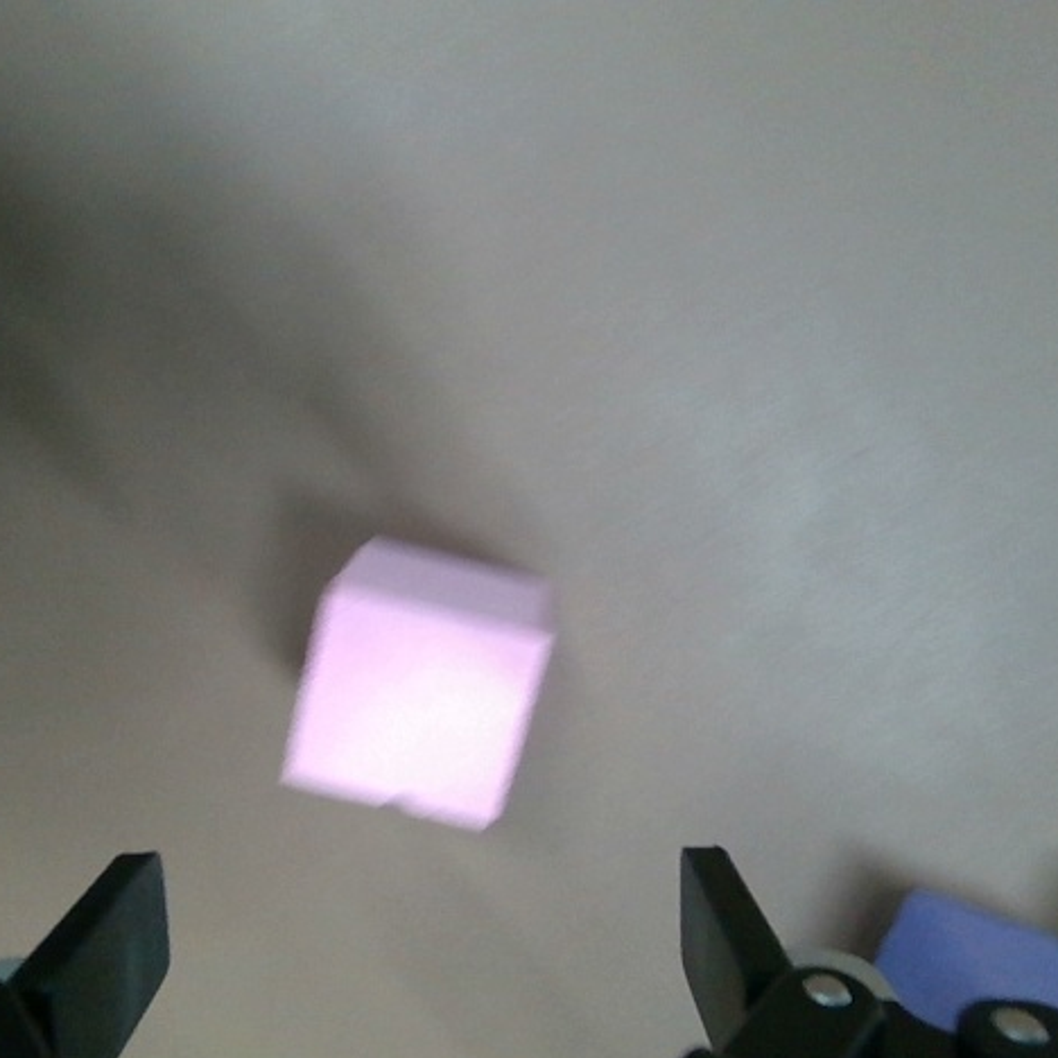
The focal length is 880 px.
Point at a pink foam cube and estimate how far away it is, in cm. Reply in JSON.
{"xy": [419, 710], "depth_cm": 24.7}
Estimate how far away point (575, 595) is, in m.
0.30
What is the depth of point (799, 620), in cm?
29.6
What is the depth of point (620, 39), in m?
0.26
